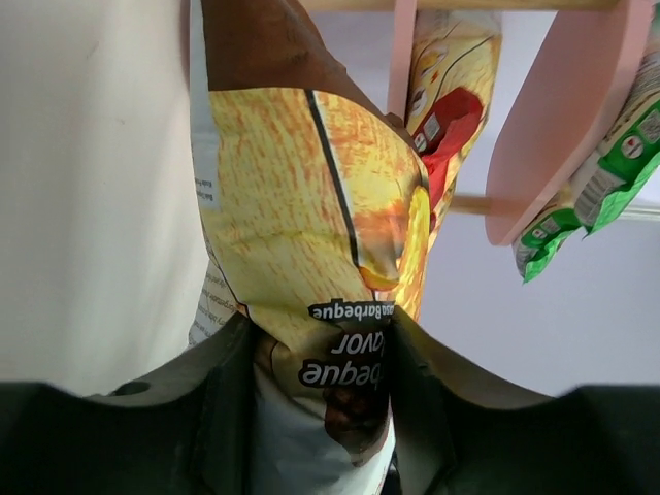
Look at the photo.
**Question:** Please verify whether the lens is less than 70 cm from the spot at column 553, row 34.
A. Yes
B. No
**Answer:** A. Yes

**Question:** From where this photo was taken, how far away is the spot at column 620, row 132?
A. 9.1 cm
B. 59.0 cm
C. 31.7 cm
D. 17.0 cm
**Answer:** C. 31.7 cm

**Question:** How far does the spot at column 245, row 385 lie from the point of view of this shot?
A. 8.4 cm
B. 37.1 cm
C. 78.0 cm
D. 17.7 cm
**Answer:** A. 8.4 cm

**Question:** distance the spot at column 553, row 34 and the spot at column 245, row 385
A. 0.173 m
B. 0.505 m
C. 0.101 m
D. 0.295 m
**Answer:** B. 0.505 m

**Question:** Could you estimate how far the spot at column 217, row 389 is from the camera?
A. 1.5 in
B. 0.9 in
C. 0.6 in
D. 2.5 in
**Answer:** D. 2.5 in

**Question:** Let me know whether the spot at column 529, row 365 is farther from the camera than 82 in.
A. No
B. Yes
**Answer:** A. No

